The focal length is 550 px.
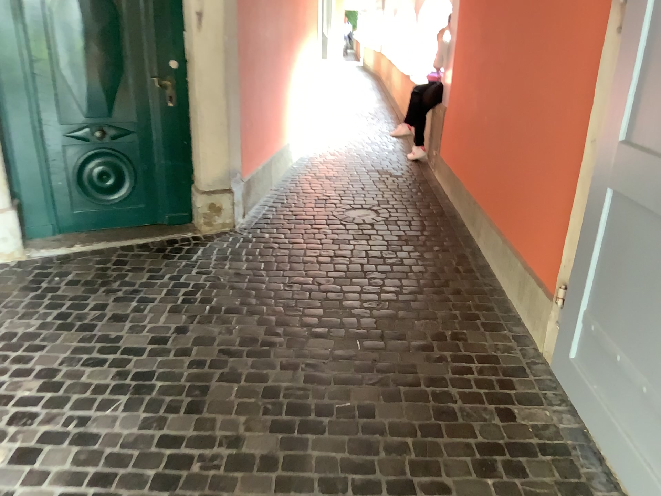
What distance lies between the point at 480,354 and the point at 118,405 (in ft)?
5.02

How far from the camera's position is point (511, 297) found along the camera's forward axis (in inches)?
113

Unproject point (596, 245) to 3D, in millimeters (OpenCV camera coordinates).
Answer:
(967, -10, 1951)

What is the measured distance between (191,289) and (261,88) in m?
2.07

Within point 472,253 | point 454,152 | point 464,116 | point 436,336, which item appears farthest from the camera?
point 454,152

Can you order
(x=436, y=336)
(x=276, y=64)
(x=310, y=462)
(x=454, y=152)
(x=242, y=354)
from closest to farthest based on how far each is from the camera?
(x=310, y=462) < (x=242, y=354) < (x=436, y=336) < (x=454, y=152) < (x=276, y=64)

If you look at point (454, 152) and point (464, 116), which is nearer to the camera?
point (464, 116)

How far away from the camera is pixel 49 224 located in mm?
3490

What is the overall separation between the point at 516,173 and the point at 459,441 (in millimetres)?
1535

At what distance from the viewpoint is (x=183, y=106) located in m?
3.57

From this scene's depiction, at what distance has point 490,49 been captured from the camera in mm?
3424

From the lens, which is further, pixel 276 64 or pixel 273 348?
pixel 276 64

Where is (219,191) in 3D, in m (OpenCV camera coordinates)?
(-0.70, -0.38, 3.66)

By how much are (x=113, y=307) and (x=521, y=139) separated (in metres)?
2.26

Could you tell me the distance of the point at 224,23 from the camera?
3.35 m

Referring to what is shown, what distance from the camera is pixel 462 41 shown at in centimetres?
421

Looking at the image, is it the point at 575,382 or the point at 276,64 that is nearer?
the point at 575,382

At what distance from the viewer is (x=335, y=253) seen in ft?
11.2

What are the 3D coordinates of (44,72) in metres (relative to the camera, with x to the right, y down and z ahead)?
(-1.64, -1.03, 3.20)

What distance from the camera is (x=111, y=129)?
347 cm

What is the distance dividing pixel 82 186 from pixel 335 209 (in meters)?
1.74

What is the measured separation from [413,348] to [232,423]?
0.89 metres

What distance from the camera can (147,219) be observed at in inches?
148
